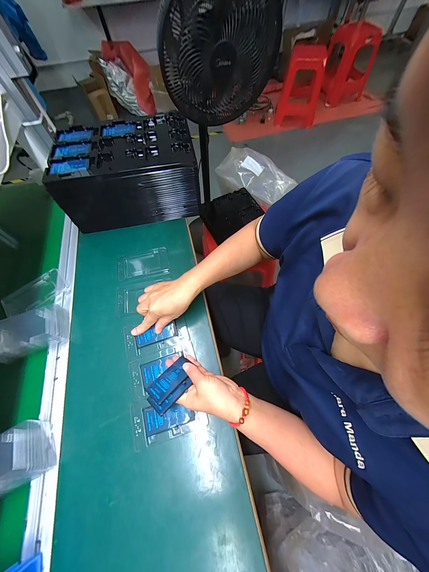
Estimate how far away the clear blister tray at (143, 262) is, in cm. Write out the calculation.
Opposite edges: (117, 269), (168, 260)
Real size ~ 13.1 cm
Apparent size = sqrt((168 - 117)**2 + (269 - 260)**2) = 52 px
Focal length ~ 210 px
Depth = focal length * real size / apparent size = 210 * 13.1 / 52 = 52.9 cm
